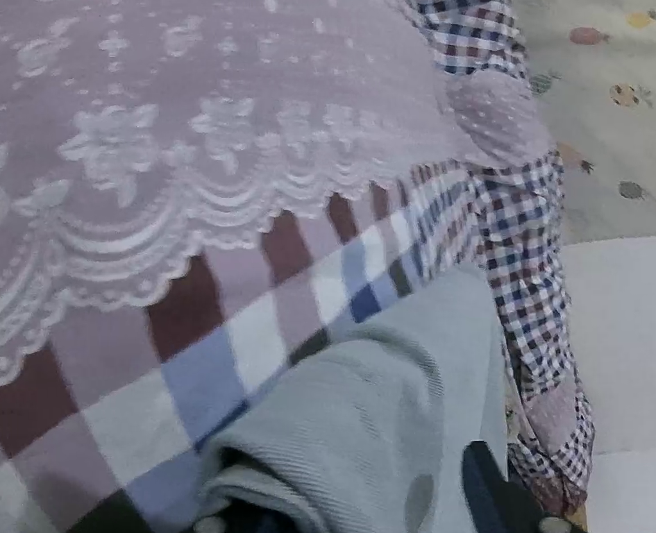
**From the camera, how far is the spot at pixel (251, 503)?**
7.7 cm.

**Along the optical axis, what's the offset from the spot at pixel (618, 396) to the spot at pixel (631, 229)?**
-17.1 cm.

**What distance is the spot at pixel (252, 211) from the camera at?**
Somewhere near 12.5 cm.

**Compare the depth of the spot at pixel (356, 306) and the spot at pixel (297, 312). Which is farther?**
The more distant is the spot at pixel (356, 306).

